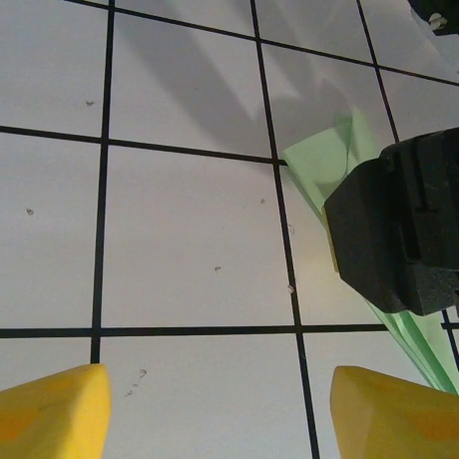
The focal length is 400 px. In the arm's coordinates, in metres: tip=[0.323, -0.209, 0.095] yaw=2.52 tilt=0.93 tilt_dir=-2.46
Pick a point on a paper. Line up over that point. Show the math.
Paper: pixel (320, 160)
Spot straight below the gripper: (152, 400)
Error right in the image ~ 0.097 m
Error up in the image ~ 0.142 m
Image right, in the arm's axes = (cos(yaw), sin(yaw)) = (cos(2.52), sin(2.52)) = (-0.813, 0.582)
Image up, in the arm's axes = (-sin(yaw), cos(yaw)) = (-0.582, -0.813)
Move = error right * image right + error up * image up = 0.097 * (-0.813, 0.582) + 0.142 * (-0.582, -0.813) = (-0.162, -0.059) m
Goal = tip + move = (0.323, -0.209) + (-0.162, -0.059) = (0.161, -0.268) m
Distance to move = sqrt((-0.162)**2 + (-0.059)**2) = 0.172 m
Lined up already (within 0.02 m)? 0.172 >= 0.02, so no
